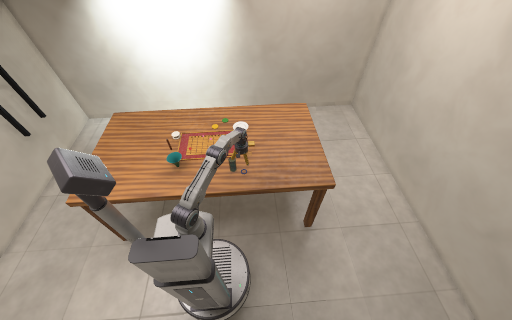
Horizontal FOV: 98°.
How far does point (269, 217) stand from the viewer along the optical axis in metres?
2.288

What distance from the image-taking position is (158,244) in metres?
0.813

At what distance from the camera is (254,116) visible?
211.5 cm

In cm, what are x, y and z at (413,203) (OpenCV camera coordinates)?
(162.2, 44.8, 230.1)

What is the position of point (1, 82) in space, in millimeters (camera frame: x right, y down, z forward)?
(-2459, -749, 2158)

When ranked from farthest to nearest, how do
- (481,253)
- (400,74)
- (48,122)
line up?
(48,122), (400,74), (481,253)

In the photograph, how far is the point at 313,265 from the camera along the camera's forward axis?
1987mm

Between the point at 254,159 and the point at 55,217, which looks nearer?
the point at 254,159

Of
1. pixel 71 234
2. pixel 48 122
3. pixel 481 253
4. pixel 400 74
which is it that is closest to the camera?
pixel 481 253

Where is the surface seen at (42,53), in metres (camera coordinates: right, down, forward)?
(-2.490, -1.242, 2.605)

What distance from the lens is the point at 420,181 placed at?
2189 mm

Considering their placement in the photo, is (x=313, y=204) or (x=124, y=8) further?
(x=124, y=8)

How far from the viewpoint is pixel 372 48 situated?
2843 millimetres

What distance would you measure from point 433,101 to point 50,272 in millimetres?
3710

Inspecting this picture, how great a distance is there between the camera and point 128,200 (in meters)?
1.565

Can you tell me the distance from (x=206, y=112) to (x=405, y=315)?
2385 millimetres

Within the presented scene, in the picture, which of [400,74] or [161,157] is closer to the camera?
[161,157]

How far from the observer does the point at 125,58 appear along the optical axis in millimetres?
2718

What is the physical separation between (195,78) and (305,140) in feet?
6.160

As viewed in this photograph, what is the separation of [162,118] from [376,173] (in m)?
2.426

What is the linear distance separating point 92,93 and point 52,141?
79.8 cm

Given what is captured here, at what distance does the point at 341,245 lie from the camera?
209.8 cm

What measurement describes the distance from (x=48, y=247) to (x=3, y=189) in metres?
0.696
